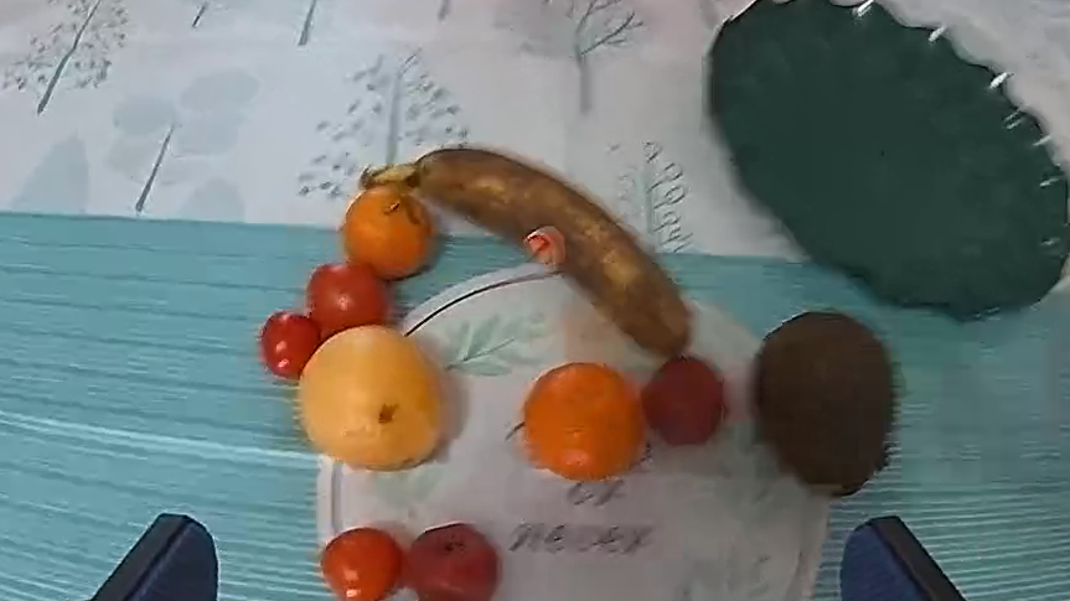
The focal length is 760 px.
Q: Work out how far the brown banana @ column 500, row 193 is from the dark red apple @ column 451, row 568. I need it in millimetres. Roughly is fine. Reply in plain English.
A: The distance is about 160 mm.
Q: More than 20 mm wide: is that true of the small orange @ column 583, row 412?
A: Yes
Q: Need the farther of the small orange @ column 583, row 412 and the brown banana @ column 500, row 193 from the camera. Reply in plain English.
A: The farther one is the brown banana.
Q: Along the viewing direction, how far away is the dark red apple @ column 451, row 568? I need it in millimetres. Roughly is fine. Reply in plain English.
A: Maybe 248 mm.
